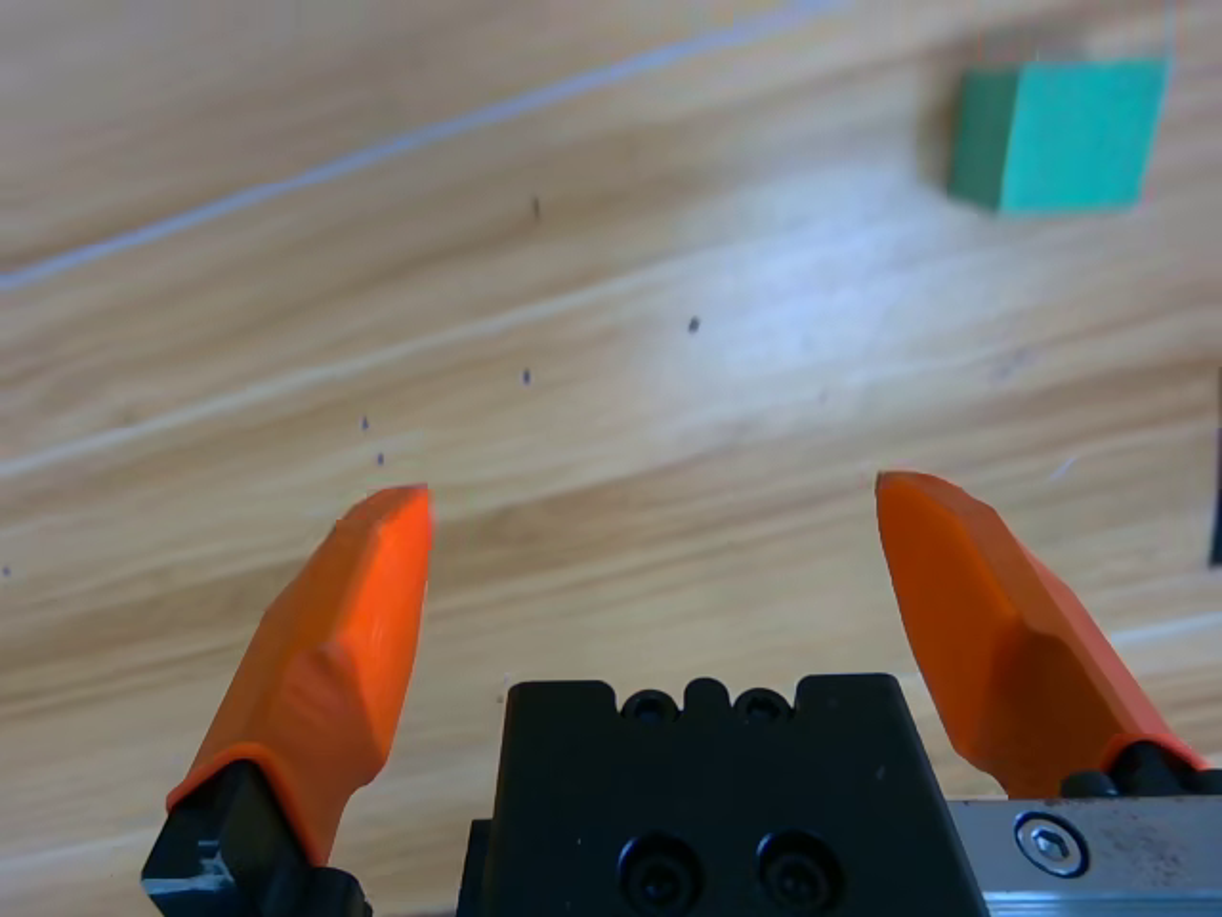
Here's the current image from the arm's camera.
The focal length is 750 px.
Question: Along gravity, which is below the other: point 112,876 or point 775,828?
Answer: point 112,876

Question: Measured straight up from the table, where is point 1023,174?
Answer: roughly 4.1 cm

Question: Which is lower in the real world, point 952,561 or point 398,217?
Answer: point 398,217

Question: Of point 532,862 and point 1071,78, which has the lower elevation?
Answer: point 1071,78

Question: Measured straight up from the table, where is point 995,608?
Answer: roughly 19.6 cm

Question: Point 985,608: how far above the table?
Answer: roughly 19.4 cm

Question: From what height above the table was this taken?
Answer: roughly 27.5 cm

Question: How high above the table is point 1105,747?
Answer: roughly 21.4 cm

